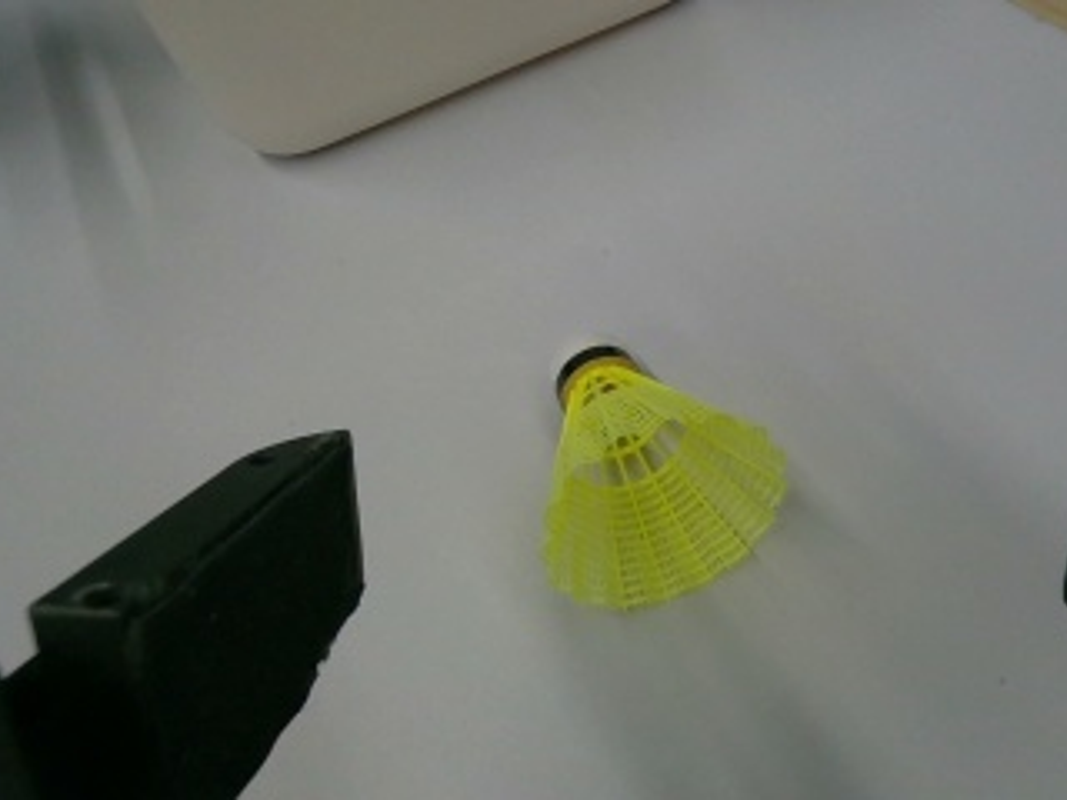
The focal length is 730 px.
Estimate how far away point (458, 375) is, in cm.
24.7
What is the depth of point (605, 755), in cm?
17.8
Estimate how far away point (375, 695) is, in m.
0.191
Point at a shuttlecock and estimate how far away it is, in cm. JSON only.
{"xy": [658, 491], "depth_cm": 21.4}
